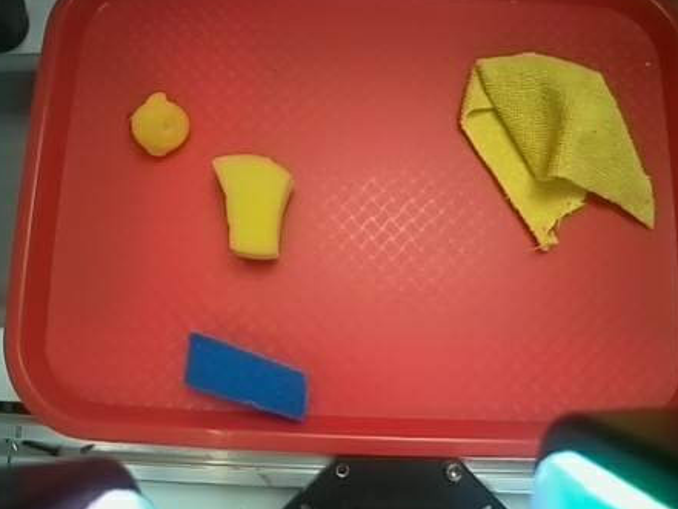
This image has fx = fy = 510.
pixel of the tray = (x=375, y=415)
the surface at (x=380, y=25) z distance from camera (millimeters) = 328
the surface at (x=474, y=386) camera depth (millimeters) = 291
